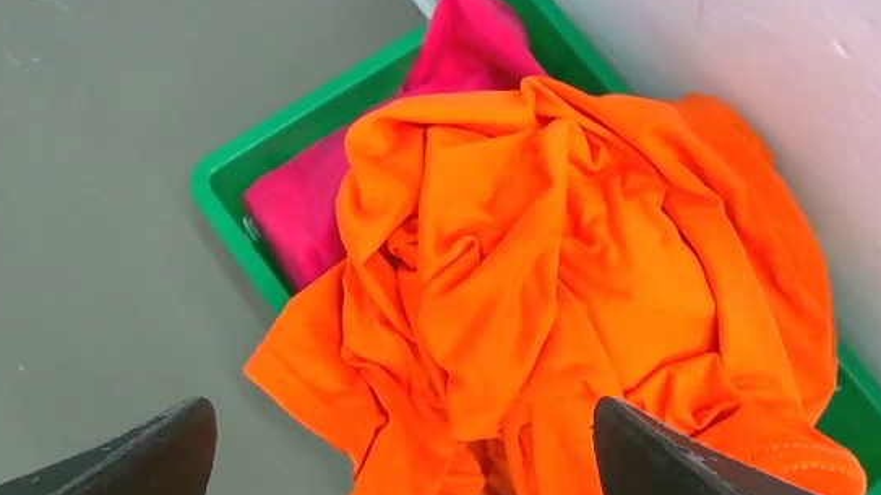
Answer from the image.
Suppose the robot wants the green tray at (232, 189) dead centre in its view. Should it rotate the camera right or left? left
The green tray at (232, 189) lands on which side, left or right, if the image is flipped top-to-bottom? left
